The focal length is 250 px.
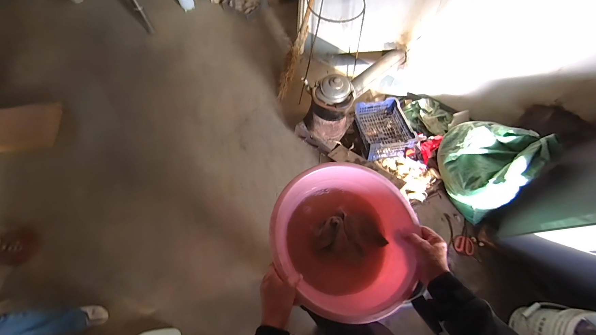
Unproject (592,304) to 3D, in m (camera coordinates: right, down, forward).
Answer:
(1.352, 0.629, 1.152)

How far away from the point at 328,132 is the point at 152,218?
1.150 metres

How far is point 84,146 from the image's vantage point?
1.703 metres

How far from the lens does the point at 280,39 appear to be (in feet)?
6.451

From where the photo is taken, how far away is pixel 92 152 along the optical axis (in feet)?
5.551

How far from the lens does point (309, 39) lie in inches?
69.90

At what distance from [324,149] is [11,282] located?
185.7 centimetres

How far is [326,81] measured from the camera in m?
1.217

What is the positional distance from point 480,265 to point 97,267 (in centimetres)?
210.2

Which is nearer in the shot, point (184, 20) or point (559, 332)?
point (559, 332)

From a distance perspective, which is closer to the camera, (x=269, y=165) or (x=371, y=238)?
(x=371, y=238)

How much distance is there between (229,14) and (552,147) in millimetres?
2223

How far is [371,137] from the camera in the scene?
1.477 metres

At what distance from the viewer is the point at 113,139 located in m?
1.710

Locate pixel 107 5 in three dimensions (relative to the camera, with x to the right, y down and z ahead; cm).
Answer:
(-153.8, -131.2, 202.5)

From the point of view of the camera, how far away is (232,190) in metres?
1.511

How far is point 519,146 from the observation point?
3.781ft

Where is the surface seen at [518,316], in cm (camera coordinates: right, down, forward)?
(105.9, 71.5, 120.4)

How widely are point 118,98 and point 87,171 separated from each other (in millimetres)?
538

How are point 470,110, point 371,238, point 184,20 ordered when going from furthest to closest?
point 184,20, point 470,110, point 371,238

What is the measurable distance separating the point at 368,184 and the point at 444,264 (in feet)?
0.827

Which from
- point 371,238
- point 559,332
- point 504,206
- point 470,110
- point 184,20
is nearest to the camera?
point 371,238

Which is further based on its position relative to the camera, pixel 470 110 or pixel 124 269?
pixel 470 110
